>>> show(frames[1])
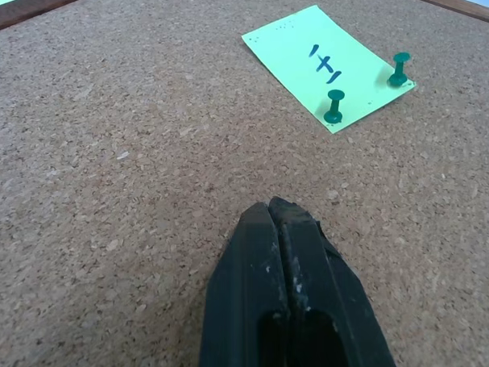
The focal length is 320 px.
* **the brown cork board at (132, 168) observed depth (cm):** 11.3
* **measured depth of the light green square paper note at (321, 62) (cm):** 16.1
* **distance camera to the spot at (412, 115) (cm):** 14.5
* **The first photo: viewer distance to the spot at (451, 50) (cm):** 18.4
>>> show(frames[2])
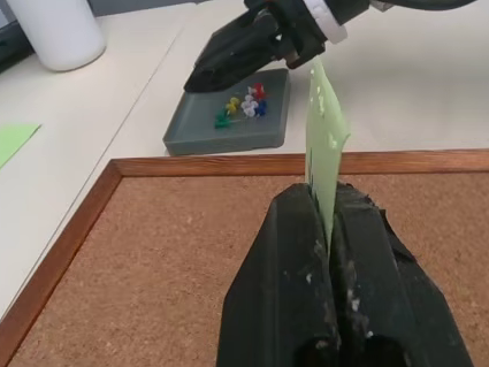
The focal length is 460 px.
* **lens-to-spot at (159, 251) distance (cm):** 25.8
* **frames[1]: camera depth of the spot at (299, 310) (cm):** 5.9
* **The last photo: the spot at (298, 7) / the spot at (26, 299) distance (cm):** 23.1
